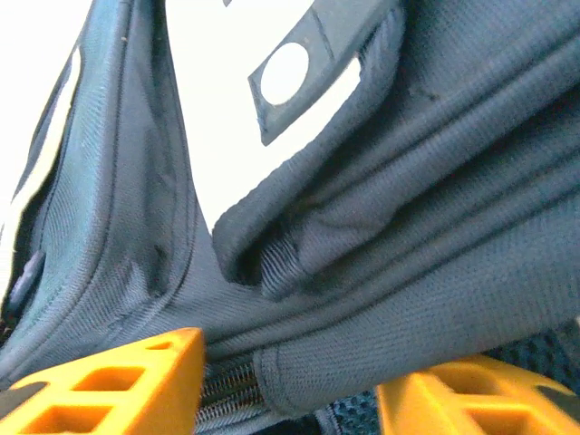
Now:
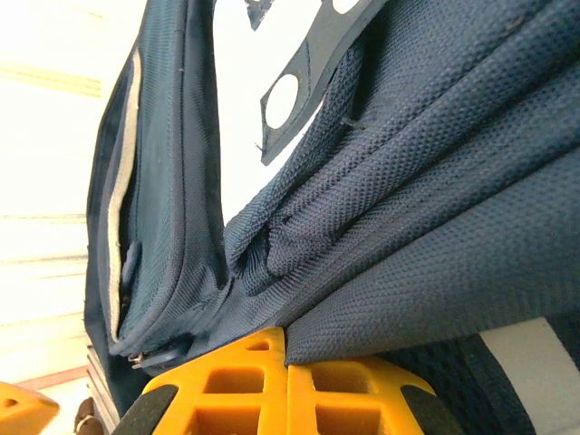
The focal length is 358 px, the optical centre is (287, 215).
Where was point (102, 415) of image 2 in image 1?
out of view
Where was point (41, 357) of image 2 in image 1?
out of view
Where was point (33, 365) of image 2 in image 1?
out of view
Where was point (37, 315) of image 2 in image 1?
out of view
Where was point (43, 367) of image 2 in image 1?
out of view
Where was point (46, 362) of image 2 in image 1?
out of view
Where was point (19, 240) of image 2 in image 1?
out of view
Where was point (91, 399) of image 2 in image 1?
out of view
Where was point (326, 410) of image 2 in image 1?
on the gripper
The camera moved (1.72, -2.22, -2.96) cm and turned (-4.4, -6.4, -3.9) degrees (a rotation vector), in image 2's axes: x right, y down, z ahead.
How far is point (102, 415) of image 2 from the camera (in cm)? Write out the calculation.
Same point in image 1: out of view, so can't triangulate
Depth by eye ~ 58.4 cm
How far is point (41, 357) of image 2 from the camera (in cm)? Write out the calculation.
Same point in image 1: out of view, so can't triangulate
Depth by eye ~ 62.1 cm
